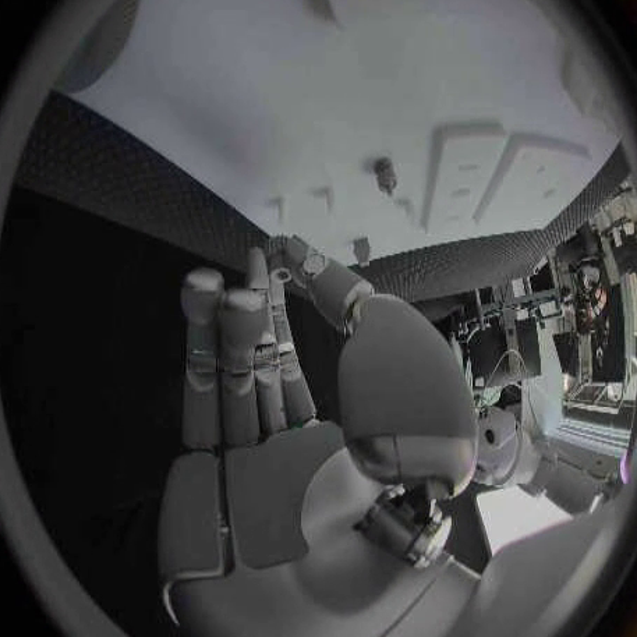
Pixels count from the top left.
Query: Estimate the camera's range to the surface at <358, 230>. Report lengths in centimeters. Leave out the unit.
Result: 19.6
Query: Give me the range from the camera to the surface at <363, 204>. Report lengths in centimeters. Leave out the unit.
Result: 15.5
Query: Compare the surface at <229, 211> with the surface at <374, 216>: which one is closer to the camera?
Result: surface at <229, 211>
